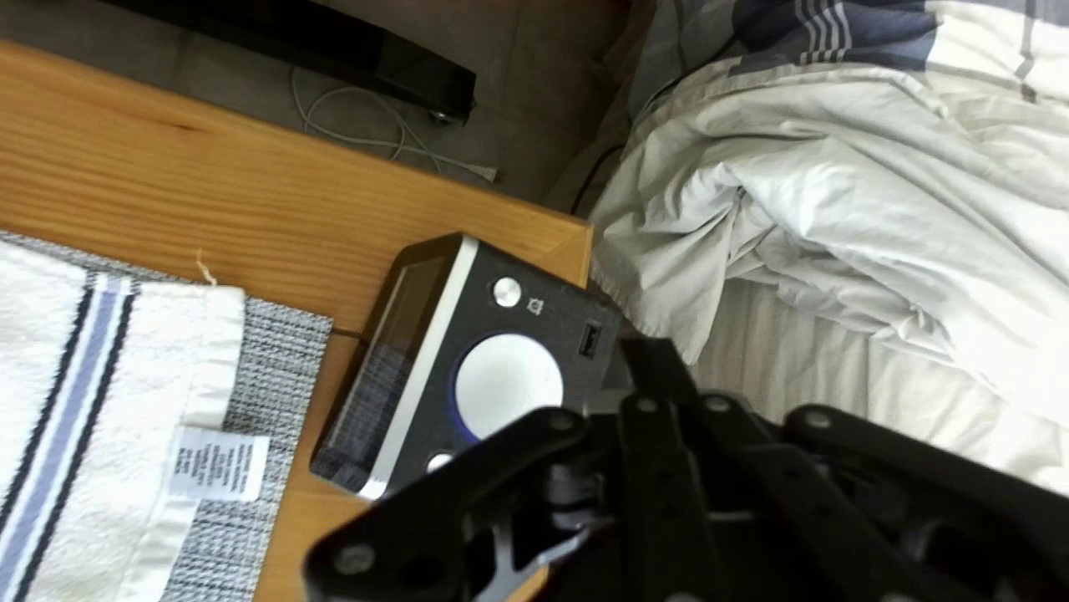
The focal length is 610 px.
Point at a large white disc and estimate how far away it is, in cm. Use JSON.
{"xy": [509, 381], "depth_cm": 21.2}
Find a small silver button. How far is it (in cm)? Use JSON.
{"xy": [505, 293], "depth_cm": 21.8}
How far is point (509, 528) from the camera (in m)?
0.105
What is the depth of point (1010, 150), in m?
0.427
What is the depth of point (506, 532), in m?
0.104
